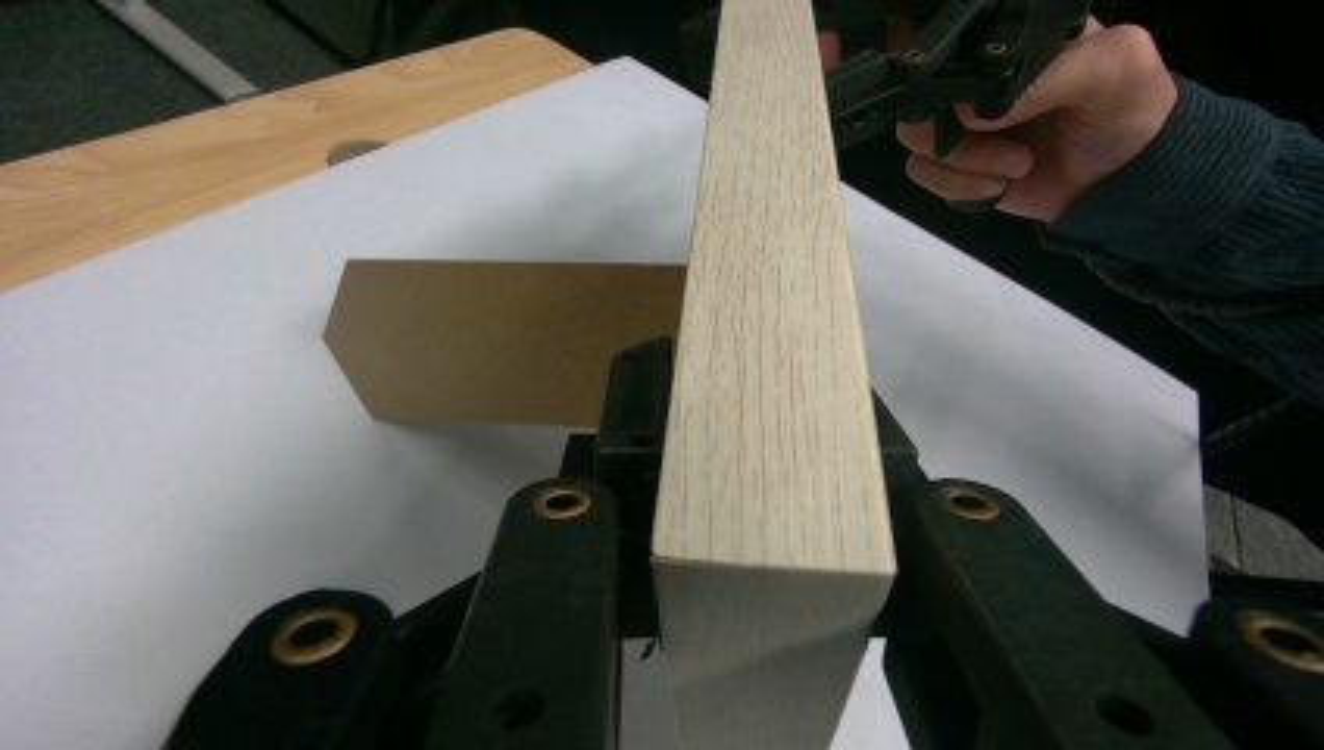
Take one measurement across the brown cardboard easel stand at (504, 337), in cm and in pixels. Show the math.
Physical size ≈ 5.5 cm
Edges: (503, 422), (506, 263)
Apparent size = √((506 − 503)² + (422 − 263)²) = 159 px
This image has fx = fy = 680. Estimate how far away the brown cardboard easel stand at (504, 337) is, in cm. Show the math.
Distance from the camera = focal length × physical size / apparent size = 680 × 5.5 / 159 = 23.5 cm
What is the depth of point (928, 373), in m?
0.398
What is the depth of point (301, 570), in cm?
21.9
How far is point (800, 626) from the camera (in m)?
0.069
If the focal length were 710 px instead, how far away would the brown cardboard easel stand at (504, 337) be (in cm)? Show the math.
Distance from the camera = focal length × physical size / apparent size = 710 × 5.5 / 159 = 24.6 cm
